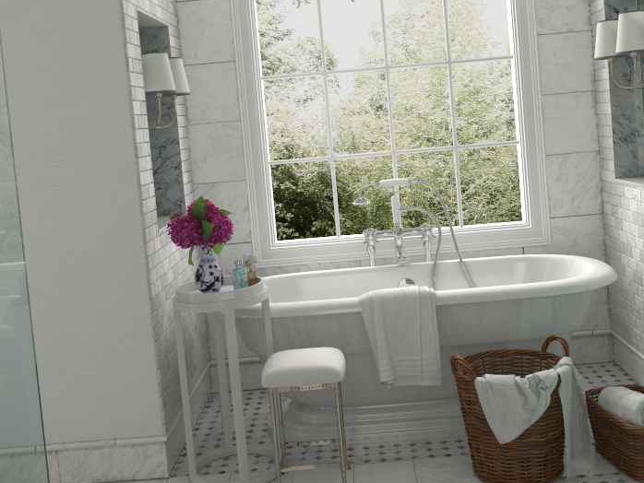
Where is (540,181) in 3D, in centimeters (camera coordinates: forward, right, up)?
(494, 133, 37)

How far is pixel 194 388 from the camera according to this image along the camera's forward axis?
4.67 meters

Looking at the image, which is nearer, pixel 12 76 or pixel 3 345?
pixel 3 345

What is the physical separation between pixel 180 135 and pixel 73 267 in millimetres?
1188

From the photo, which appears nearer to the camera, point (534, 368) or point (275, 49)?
point (534, 368)

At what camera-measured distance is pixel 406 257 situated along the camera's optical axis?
463cm

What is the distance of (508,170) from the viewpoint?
10.00 metres

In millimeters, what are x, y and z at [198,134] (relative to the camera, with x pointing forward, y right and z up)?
(4979, -753, 658)

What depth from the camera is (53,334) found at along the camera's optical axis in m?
3.94

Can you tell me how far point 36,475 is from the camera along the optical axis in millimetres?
2665

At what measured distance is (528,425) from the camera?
3.38m

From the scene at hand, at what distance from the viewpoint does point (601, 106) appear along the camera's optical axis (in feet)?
15.7

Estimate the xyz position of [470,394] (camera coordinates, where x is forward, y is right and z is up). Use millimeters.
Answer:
(3856, 688, -705)

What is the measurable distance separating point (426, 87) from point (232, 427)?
20.6 ft

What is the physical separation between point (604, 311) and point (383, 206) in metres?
5.23

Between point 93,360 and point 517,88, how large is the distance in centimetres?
286

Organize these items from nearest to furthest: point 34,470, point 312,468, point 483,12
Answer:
1. point 34,470
2. point 312,468
3. point 483,12

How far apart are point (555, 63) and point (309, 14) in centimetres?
548

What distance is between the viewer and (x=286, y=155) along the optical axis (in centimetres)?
1007

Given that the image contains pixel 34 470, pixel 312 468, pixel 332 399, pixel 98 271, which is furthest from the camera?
pixel 332 399

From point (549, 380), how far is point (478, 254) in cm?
168

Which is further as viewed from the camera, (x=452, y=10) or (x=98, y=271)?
(x=452, y=10)

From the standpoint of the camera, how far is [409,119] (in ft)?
32.6
